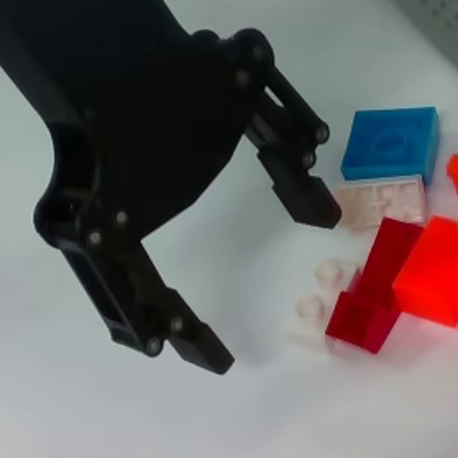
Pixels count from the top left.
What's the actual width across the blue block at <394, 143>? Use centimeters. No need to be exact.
Around 3 cm, I'd say.
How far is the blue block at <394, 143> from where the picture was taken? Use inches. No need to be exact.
Close to 15 in.
